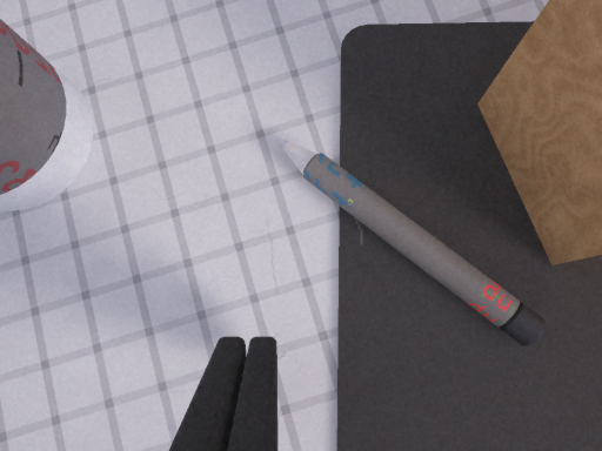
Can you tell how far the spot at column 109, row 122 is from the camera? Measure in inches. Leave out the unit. 5.7
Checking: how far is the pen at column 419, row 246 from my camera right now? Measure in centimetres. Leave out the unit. 12.2
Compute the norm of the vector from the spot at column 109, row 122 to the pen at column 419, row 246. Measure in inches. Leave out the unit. 3.9
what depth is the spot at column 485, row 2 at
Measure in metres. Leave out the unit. 0.144
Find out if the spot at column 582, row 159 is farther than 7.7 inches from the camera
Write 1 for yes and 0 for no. 0
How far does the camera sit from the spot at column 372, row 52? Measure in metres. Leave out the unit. 0.142
